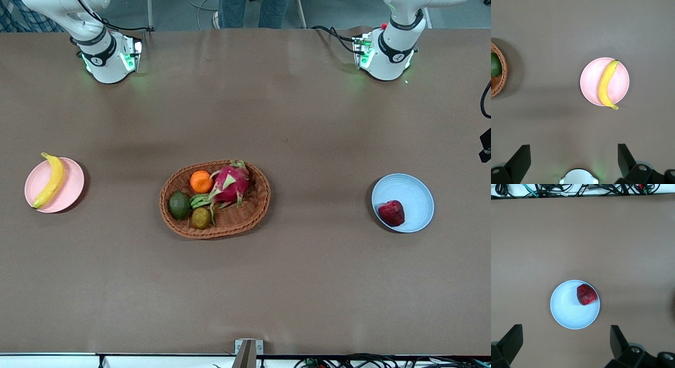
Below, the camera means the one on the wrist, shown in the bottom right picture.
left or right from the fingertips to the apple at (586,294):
right
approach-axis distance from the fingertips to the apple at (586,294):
38 centimeters
